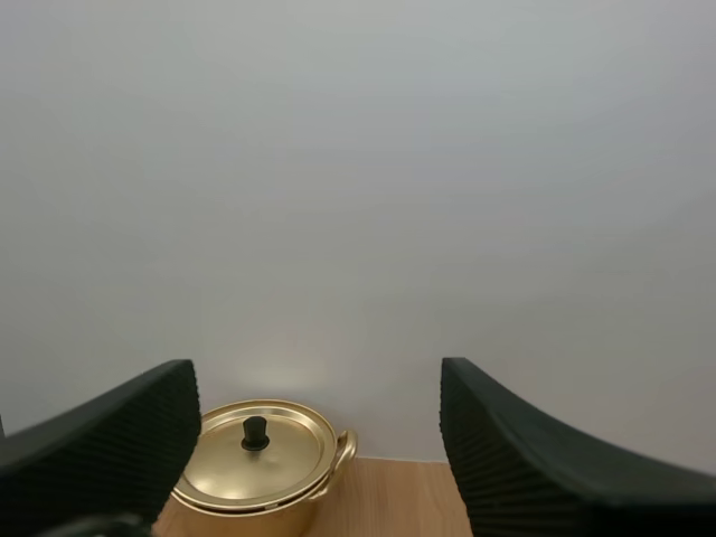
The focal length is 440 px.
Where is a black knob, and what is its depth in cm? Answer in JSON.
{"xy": [254, 441], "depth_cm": 42.4}
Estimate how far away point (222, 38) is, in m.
0.424
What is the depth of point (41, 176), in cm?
46.8
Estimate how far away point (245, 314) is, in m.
0.501
